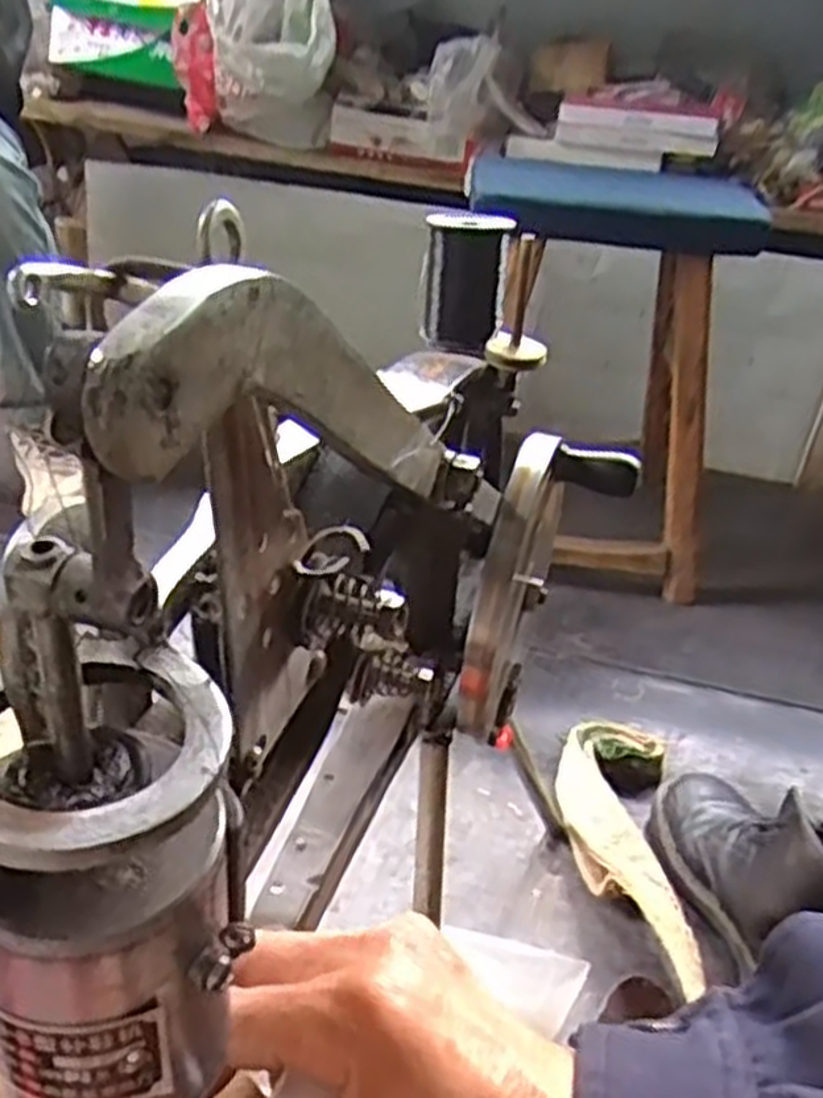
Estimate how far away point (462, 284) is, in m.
0.447
